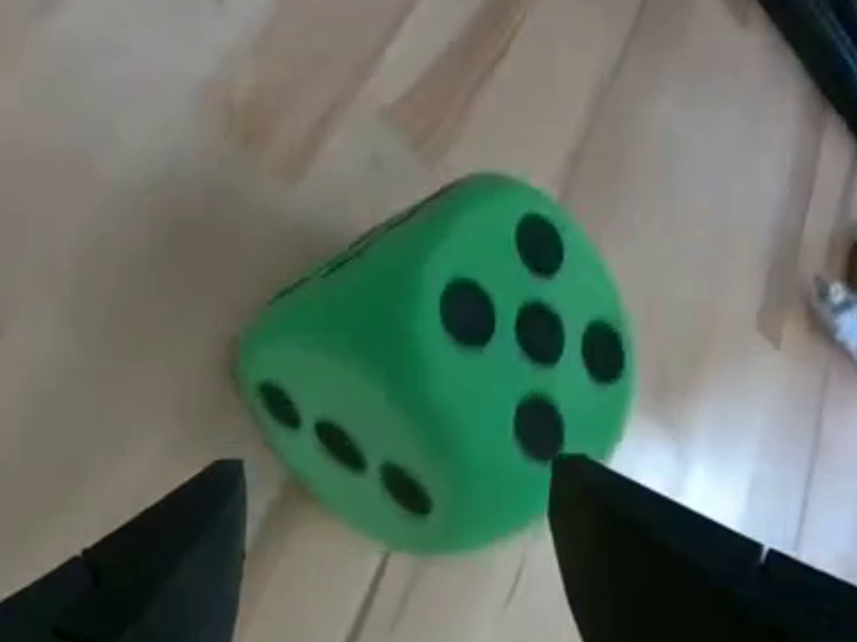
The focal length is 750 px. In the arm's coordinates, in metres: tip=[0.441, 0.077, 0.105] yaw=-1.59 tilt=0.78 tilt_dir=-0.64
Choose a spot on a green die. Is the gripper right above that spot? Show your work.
Green die: pixel (436, 358)
Going straight down, the gripper lands at: (175, 529)
Gap right in the picture: about 0.032 m
Gap up in the picture: about 0.035 m
Picture right, in the arm's axes = (cos(yaw), sin(yaw)) = (cos(-1.59), sin(-1.59)) = (-0.019, -1.000)
Picture up, in the arm's axes = (-sin(yaw), cos(yaw)) = (1.000, -0.019)
Move = gap right * picture right + gap up * picture up = 0.032 * (-0.019, -1.000) + 0.035 * (1.000, -0.019) = (0.034, -0.033) m
New position = tip + move = (0.441, 0.077) + (0.034, -0.033) = (0.475, 0.044) m
Length of the move = sqrt(0.034^2 + (-0.033)^2) = 0.047 m
Lined up (within 0.02 m)? 0.047 >= 0.02, so no
